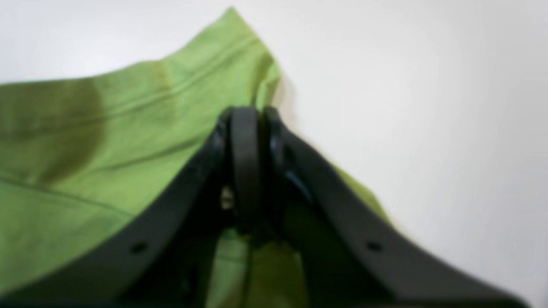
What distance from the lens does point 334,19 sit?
0.405 feet

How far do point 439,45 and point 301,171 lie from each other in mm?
89

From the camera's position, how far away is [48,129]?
4.44 inches

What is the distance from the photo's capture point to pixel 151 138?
0.117m

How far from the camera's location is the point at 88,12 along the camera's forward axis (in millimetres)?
122

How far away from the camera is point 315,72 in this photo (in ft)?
0.395

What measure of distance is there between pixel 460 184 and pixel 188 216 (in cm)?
10.6

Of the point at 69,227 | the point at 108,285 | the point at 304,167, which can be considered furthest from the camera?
the point at 69,227

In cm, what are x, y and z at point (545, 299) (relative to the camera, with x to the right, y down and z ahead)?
(10.2, 5.5, 11.1)

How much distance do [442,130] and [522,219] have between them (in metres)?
0.045

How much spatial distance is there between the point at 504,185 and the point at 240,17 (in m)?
0.128

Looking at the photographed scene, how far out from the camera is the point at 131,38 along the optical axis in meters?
0.121

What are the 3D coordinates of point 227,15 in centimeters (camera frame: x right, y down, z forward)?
(-2.1, -6.1, 12.3)

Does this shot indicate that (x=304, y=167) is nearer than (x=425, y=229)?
Yes

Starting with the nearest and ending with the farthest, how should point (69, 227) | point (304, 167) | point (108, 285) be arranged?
point (108, 285), point (304, 167), point (69, 227)

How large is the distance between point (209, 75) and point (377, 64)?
0.231 ft

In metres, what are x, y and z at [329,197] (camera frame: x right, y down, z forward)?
(0.014, 0.011, 0.073)

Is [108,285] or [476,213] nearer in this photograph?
[108,285]

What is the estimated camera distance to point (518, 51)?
0.403 ft

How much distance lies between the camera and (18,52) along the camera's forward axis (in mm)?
119

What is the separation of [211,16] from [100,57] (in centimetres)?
5.2

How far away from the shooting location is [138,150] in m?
0.116
